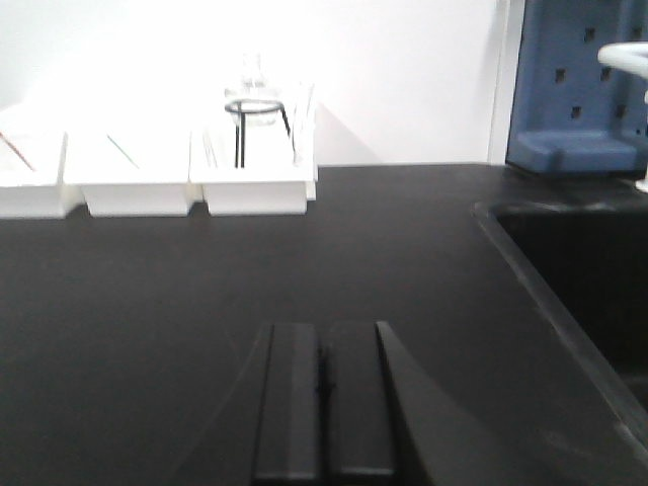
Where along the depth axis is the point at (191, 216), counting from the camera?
68.4 cm
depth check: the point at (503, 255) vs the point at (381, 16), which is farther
the point at (381, 16)
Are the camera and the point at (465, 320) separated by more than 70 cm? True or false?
false
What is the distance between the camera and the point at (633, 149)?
79.4 cm
